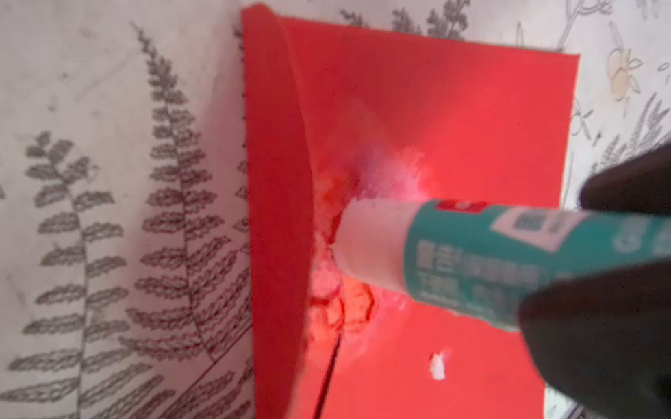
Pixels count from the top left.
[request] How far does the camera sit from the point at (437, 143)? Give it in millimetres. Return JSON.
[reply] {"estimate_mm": 116}
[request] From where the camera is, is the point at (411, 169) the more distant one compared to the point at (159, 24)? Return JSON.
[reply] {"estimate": true}
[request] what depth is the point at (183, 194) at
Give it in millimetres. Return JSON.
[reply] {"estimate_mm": 77}
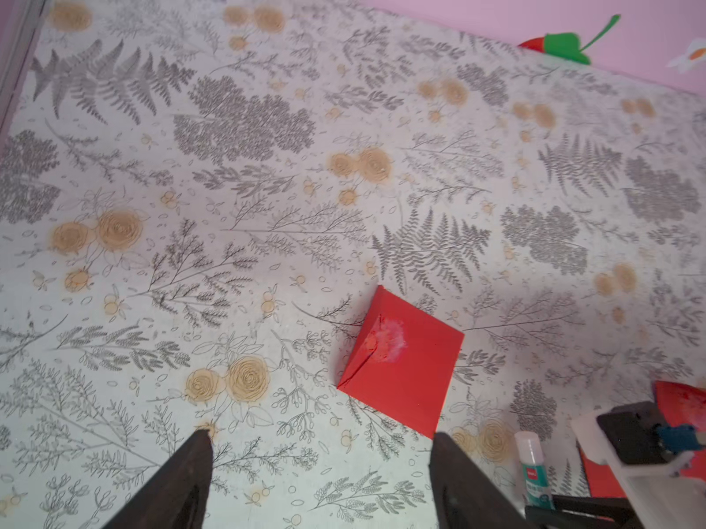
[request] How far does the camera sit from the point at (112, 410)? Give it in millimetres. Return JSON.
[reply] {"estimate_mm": 220}
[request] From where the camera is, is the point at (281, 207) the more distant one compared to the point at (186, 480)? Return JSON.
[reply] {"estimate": true}
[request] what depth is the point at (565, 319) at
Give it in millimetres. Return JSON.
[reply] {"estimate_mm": 357}
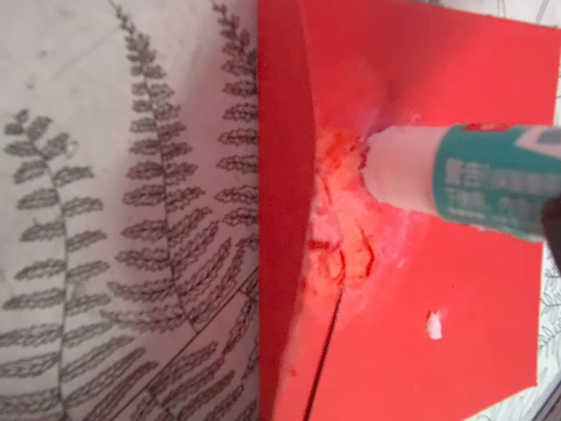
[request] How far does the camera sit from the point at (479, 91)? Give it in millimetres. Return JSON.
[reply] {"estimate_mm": 121}
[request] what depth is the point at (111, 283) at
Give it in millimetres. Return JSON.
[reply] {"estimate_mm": 81}
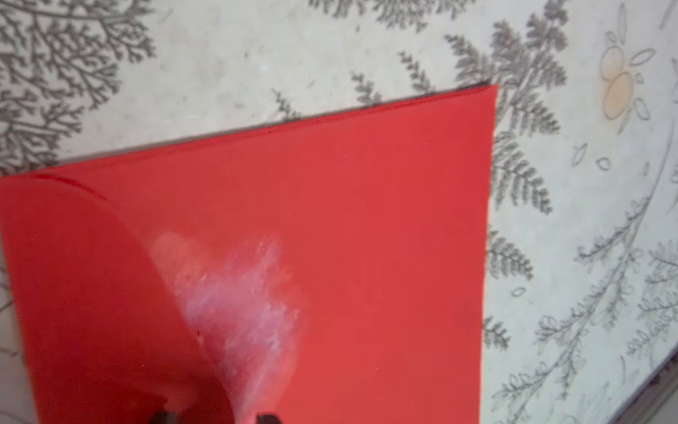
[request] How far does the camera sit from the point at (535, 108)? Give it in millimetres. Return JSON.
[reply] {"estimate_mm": 135}
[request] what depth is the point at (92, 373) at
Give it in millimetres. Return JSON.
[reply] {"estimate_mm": 82}
